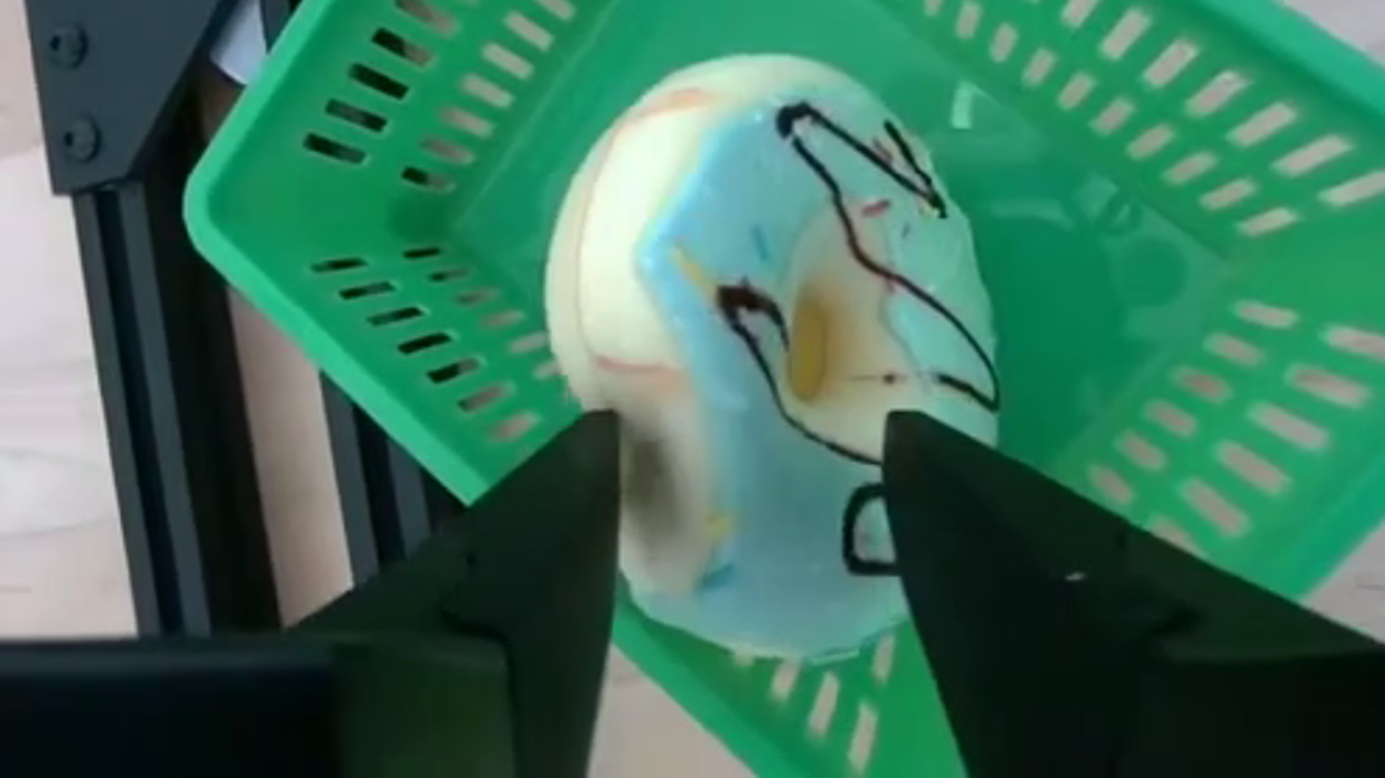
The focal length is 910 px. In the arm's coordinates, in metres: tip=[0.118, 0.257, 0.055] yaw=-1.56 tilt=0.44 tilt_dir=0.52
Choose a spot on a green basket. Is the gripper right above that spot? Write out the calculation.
Green basket: pixel (1263, 233)
Going straight down, the gripper lands at: (748, 441)
Gap right in the picture ≈ 0.074 m
Gap up in the picture ≈ 0.027 m
Picture right, in the arm's axes = (cos(yaw), sin(yaw)) = (cos(-1.56), sin(-1.56)) = (0.011, -1.000)
Picture up, in the arm's axes = (-sin(yaw), cos(yaw)) = (1.000, 0.011)
Move = gap right * picture right + gap up * picture up = 0.074 * (0.011, -1.000) + 0.027 * (1.000, 0.011) = (0.028, -0.074) m
Target = tip + move = (0.118, 0.257) + (0.028, -0.074) = (0.146, 0.183) m
Distance to move = sqrt(0.028^2 + (-0.074)^2) = 0.079 m
Lined up (within 0.02 m)? 0.079 >= 0.02, so no
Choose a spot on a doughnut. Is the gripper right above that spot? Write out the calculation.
Doughnut: pixel (773, 314)
Going straight down, the gripper lands at: (748, 441)
Gap right in the picture ≈ 0.002 m
Gap up in the picture ≈ 0.015 m
Picture right, in the arm's axes = (cos(yaw), sin(yaw)) = (cos(-1.56), sin(-1.56)) = (0.011, -1.000)
Picture up, in the arm's axes = (-sin(yaw), cos(yaw)) = (1.000, 0.011)
Move = gap right * picture right + gap up * picture up = 0.002 * (0.011, -1.000) + 0.015 * (1.000, 0.011) = (0.015, -0.002) m
Target = tip + move = (0.118, 0.257) + (0.015, -0.002) = (0.133, 0.255) m
Distance to move = sqrt(0.015^2 + (-0.002)^2) = 0.015 m
Lined up (within 0.02 m)? 0.015 < 0.02, so yes
